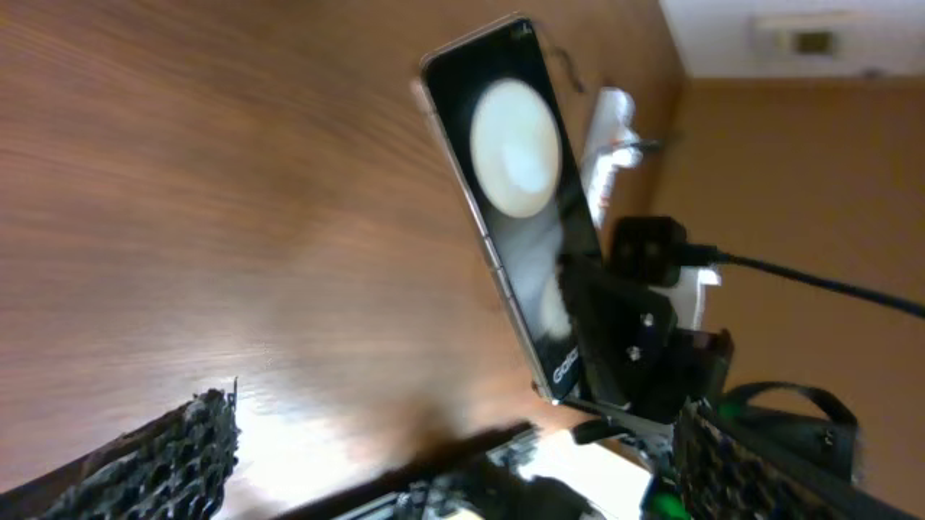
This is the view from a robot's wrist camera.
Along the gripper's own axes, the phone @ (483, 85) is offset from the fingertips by 0.3 in right, 2.1 in up and 4.6 in forward.
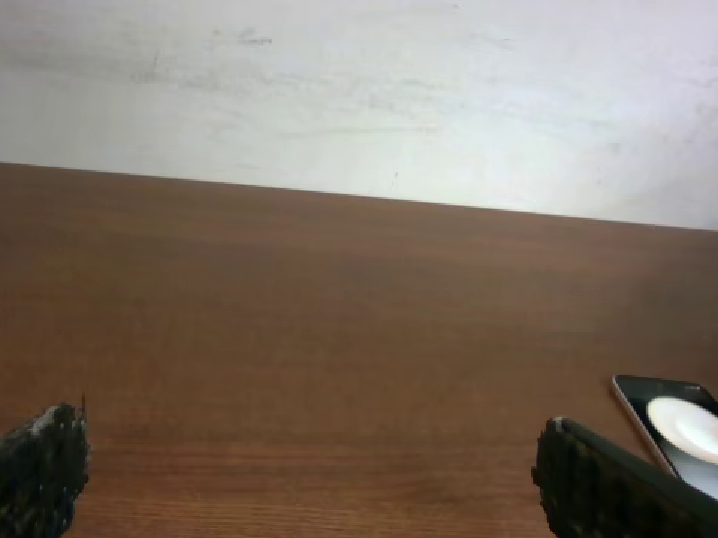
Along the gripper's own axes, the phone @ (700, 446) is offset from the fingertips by 10.0 in right, 6.8 in down and 6.5 in forward.
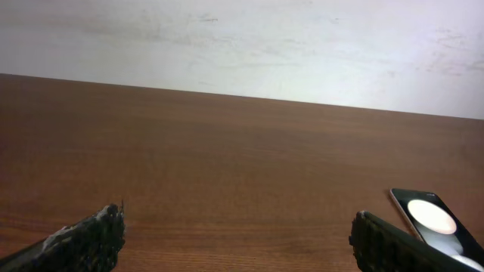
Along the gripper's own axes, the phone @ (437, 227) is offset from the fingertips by 10.0 in right, 6.8 in down and 6.3 in forward.
